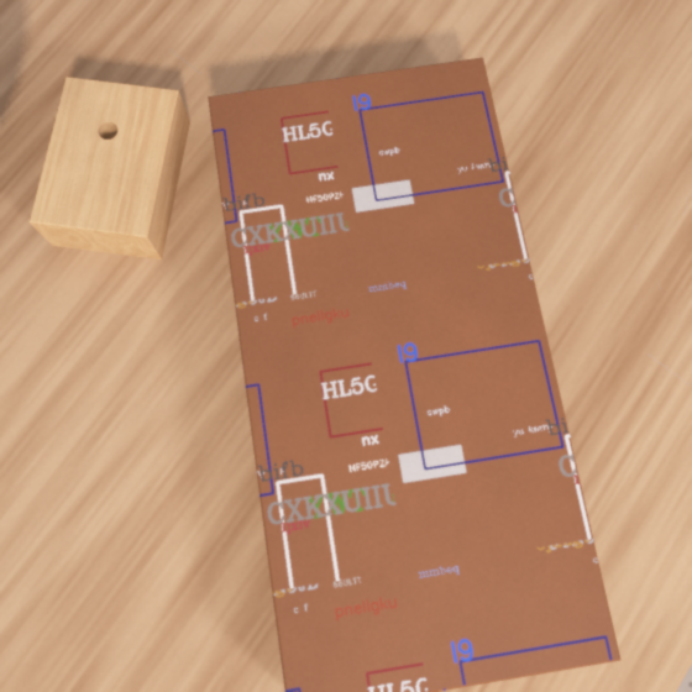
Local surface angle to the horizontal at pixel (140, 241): 89 deg
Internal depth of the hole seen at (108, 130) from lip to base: 11 millimeters
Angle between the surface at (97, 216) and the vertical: 90 deg
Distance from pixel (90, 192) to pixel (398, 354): 152 millimeters
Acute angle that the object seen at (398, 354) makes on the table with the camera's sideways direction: 81 deg
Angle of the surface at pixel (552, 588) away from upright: 90 deg
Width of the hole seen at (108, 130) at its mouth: 9 millimeters
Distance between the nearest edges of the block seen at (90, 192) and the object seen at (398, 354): 17 millimeters
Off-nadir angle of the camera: 14 deg
